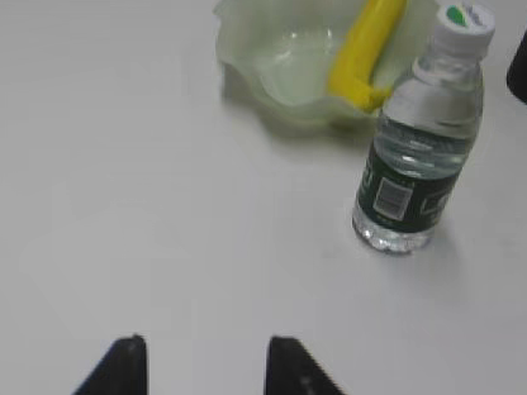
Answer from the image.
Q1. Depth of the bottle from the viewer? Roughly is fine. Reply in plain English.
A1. Relative to the camera, the bottle sits at a depth of 38 cm.

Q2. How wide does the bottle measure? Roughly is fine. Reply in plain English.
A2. Measured across, the bottle comes to 6 cm.

